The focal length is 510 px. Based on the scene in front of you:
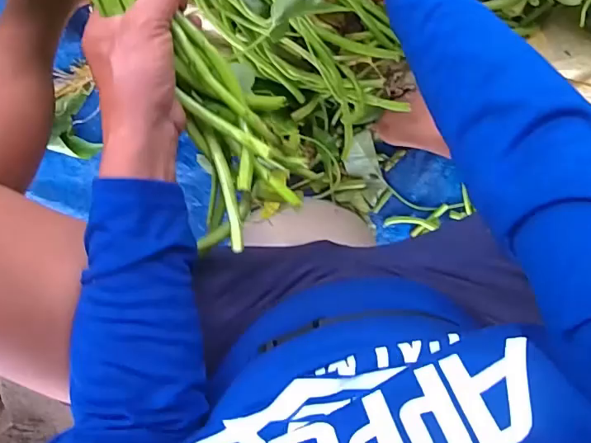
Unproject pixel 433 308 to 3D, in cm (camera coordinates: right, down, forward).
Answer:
(10.6, 7.0, 38.6)

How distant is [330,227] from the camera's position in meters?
0.721

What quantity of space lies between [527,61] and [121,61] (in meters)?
0.282

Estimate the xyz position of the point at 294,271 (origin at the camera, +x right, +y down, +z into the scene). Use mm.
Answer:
(-1, 48, 479)

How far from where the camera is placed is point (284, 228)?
68.8cm

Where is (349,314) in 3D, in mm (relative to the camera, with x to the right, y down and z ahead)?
(41, 72, 388)

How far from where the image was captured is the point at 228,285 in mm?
452

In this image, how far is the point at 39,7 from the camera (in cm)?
46.0

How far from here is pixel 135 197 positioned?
1.105ft

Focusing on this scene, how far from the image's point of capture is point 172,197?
0.365m

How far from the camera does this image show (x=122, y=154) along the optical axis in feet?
1.100

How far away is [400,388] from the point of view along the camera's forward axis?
259 mm

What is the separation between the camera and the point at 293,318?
0.395 meters

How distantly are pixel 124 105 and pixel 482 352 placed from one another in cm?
27.3

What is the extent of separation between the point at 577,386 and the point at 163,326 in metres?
0.261
